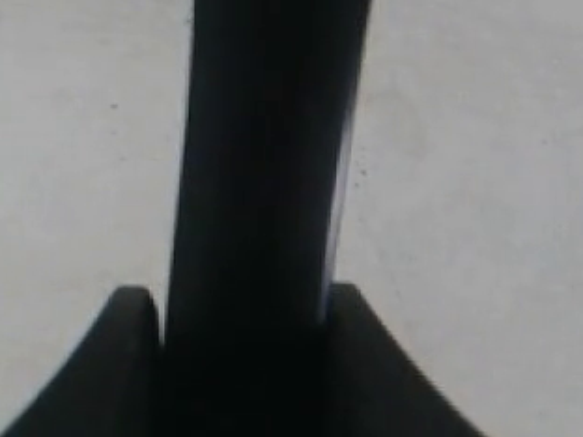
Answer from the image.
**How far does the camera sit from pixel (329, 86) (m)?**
about 0.095 m

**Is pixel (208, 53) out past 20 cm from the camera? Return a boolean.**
false

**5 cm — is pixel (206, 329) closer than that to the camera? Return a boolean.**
false

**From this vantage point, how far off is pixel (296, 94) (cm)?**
about 9.4 cm

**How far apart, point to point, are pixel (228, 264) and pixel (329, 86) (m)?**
about 0.022 m

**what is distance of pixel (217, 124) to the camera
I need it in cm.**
about 9.5 cm

